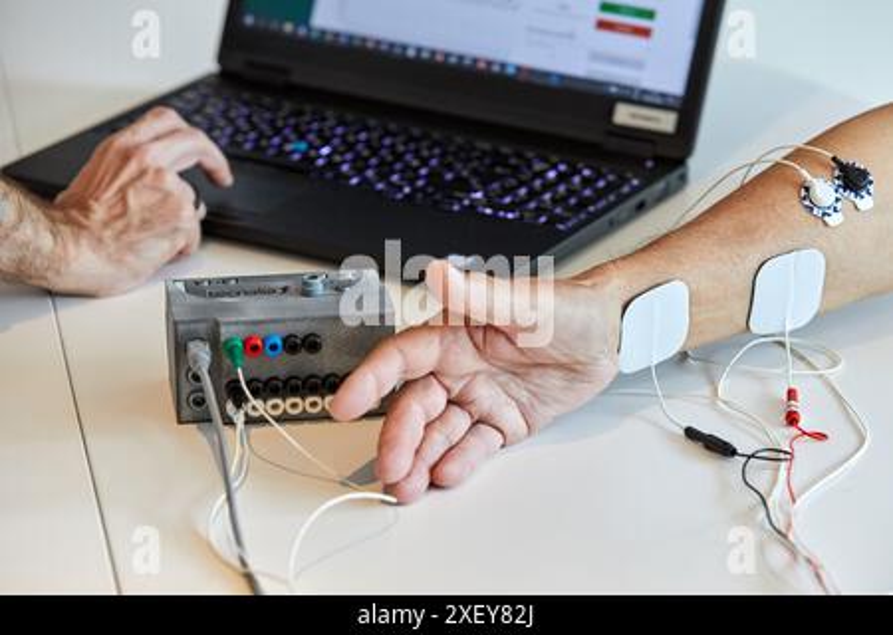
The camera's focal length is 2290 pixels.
How far from the camera would you say the plastic cable connector at pixel (711, 443) is (centimetres)? Leave out the unit.
Answer:
136
From end to end, how long is the plastic cable connector at pixel (711, 443) (centimetres)? Leave out the unit.
Answer:
3
how far between the laptop keyboard at pixel (405, 159) and the plastic cable connector at pixel (711, 443)
Use centimetres. Leave out the unit.
Answer:
43
